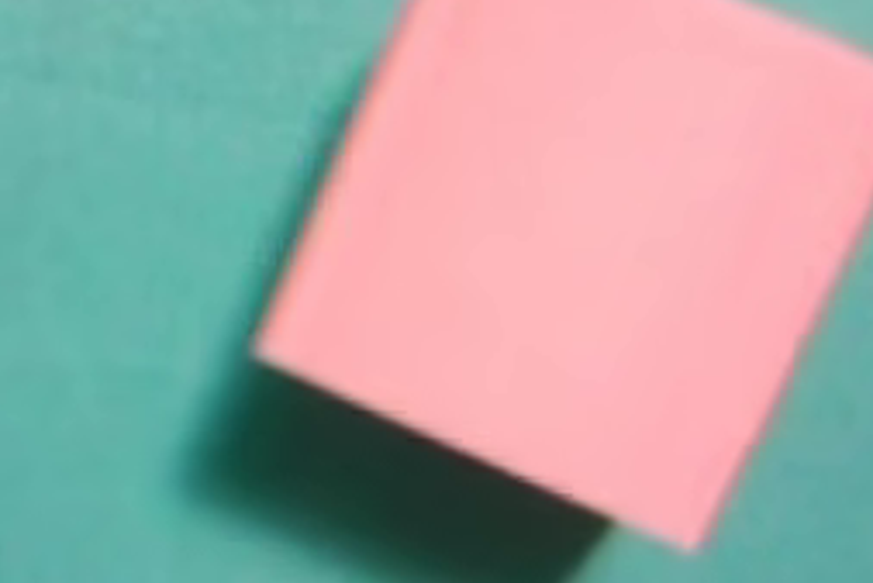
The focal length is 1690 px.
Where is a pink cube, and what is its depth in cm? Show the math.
Pixel: (609, 174)
Edges: (360, 114), (812, 320)
Size in the image = sqrt((812 - 360)^2 + (320 - 114)^2) = 497 px
Actual size ≈ 2.9 cm
Depth = focal length * actual size / size in the image = 1690 * 2.9 / 497 = 9.9 cm
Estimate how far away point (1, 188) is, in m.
0.132
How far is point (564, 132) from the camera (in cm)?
10.1
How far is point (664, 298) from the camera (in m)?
0.101
